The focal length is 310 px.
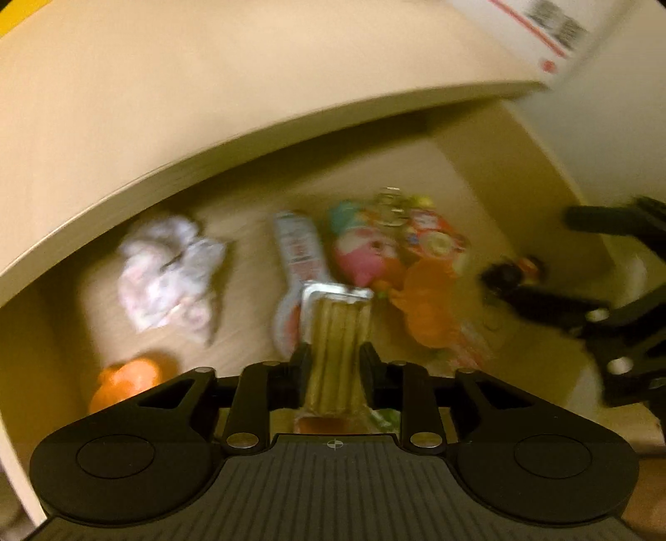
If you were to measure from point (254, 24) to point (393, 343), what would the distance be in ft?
0.700

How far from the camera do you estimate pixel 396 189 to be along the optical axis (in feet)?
0.805

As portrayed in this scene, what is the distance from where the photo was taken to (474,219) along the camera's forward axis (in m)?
0.260

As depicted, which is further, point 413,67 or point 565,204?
point 565,204

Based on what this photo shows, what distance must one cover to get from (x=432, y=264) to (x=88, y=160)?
214 millimetres

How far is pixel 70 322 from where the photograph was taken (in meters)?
0.159

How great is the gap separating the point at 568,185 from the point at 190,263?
0.284 meters

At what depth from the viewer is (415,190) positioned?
0.250 metres

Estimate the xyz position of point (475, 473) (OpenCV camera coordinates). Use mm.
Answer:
(28, 37, 50)

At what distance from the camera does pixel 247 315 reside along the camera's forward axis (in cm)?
19.5

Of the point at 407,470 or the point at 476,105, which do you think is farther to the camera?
the point at 476,105

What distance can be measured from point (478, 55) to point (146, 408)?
0.840ft

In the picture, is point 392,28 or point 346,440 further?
point 392,28

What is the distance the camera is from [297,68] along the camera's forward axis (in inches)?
4.09

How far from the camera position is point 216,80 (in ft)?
0.307

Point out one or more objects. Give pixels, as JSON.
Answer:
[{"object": "snack pack", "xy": [336, 333]}]

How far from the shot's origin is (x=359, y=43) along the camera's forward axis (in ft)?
0.393

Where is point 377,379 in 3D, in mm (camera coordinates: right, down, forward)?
(14, 30, 101)
